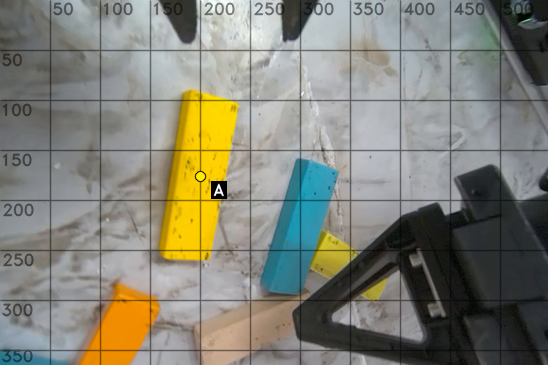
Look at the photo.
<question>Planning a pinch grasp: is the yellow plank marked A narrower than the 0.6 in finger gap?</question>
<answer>No.</answer>
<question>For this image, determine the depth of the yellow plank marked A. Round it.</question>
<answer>7 in.</answer>
